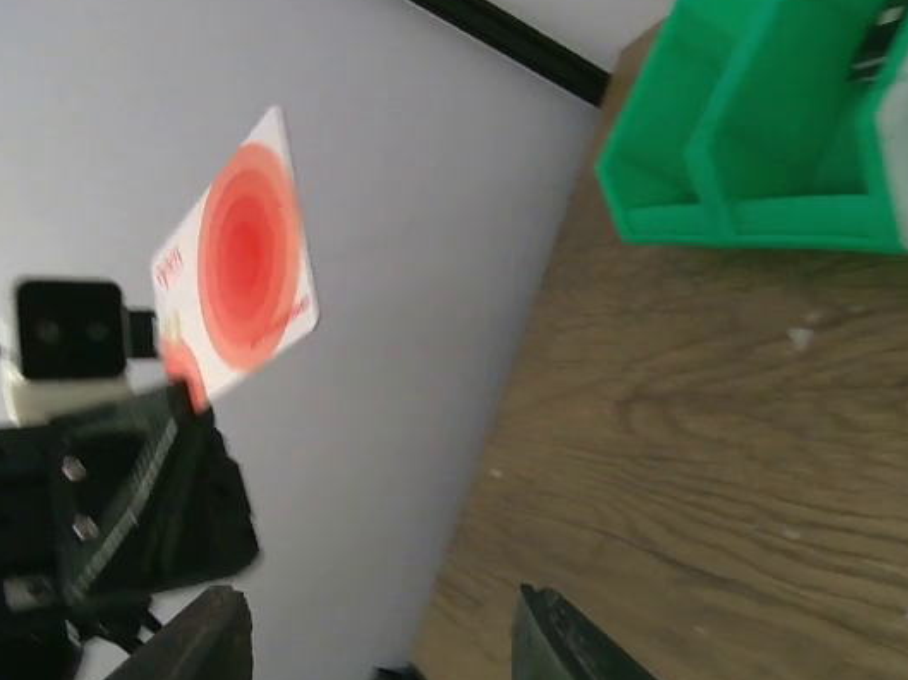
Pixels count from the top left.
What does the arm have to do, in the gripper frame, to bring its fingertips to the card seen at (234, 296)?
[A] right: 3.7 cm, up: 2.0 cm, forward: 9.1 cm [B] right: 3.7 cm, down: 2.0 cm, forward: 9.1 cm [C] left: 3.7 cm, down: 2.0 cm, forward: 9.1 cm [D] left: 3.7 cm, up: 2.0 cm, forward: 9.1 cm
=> [D] left: 3.7 cm, up: 2.0 cm, forward: 9.1 cm
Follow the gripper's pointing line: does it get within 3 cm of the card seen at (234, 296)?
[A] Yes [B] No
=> [B] No
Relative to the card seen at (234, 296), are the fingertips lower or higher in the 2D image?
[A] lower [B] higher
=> [A] lower
